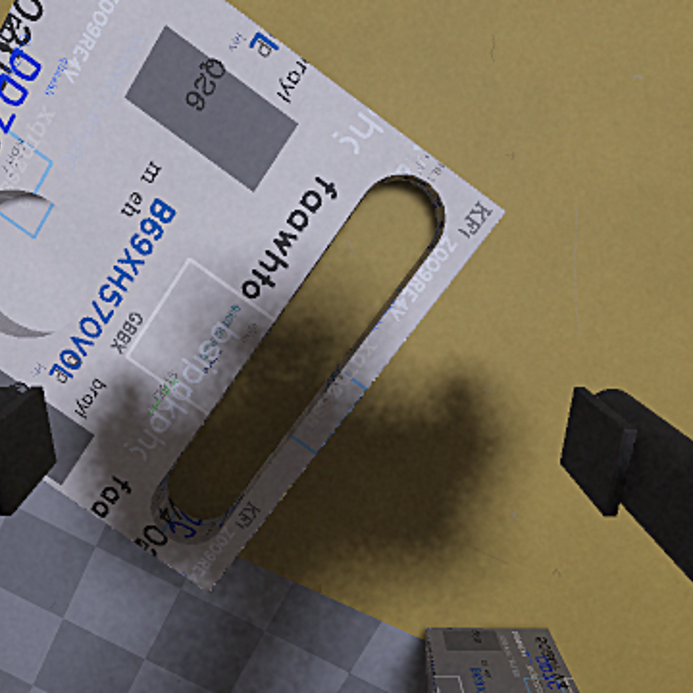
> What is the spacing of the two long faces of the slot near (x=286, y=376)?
29 mm.
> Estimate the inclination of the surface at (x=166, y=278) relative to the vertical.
90 deg.
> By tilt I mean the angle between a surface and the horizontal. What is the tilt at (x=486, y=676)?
90 deg.
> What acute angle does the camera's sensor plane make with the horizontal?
11 deg.
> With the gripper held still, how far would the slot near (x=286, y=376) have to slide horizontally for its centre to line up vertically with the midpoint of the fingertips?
17 mm.
